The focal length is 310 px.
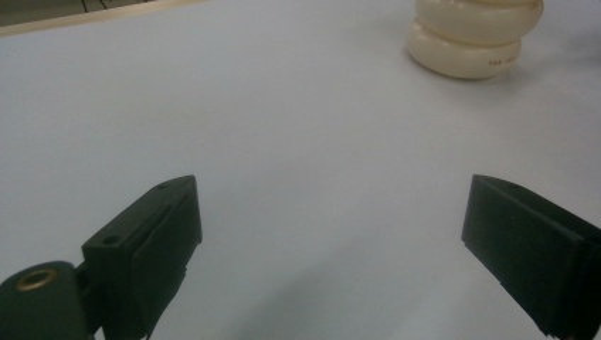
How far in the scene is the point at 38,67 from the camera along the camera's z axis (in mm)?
271

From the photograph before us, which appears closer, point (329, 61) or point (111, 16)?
point (329, 61)

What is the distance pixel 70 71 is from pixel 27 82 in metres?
0.03

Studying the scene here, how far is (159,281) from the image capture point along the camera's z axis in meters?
0.07

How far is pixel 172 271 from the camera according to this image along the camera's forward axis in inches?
2.99

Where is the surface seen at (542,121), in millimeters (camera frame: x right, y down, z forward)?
(192, -38, 241)

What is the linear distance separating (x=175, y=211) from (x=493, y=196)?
0.08 metres

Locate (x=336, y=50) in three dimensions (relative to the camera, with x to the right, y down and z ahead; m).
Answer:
(0.038, -0.121, 0.310)

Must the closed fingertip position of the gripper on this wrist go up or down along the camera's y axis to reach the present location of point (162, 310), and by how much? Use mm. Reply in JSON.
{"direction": "down", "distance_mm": 26}

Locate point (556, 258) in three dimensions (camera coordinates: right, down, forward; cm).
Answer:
(5.3, 1.8, 6.3)

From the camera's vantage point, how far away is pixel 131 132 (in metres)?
0.22

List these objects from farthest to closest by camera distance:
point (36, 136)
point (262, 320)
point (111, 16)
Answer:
point (111, 16) > point (36, 136) > point (262, 320)

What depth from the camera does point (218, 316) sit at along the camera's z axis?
0.448 feet

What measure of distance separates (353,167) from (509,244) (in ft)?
0.42

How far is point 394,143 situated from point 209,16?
0.903ft

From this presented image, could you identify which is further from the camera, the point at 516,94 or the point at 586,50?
the point at 586,50

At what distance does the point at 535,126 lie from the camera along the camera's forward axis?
0.773 feet

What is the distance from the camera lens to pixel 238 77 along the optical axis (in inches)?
10.63

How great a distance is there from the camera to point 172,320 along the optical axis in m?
0.13

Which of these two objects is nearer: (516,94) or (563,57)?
(516,94)

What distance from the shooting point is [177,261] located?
79 millimetres

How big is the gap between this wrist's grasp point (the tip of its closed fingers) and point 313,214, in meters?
0.07

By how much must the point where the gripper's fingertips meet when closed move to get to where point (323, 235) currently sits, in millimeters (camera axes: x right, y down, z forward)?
(3, 29, 53)

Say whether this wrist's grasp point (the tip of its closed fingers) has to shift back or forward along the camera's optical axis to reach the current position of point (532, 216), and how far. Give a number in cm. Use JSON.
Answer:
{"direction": "back", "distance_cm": 4.4}

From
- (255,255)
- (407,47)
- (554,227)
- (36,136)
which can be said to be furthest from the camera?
(407,47)

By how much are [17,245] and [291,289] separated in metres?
0.14

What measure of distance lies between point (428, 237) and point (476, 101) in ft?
0.50
